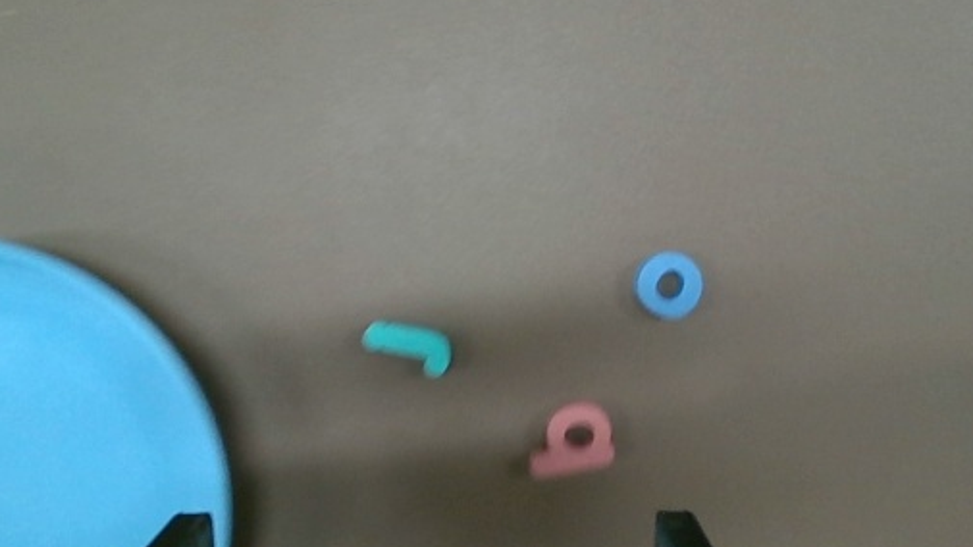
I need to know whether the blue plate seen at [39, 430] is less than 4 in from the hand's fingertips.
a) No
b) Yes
a) No

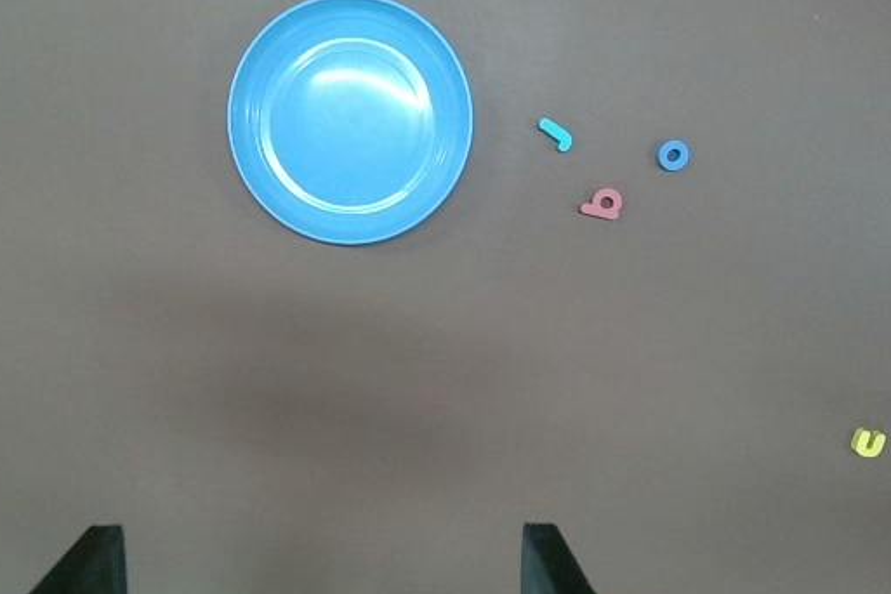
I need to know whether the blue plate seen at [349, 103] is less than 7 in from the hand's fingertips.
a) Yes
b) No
b) No

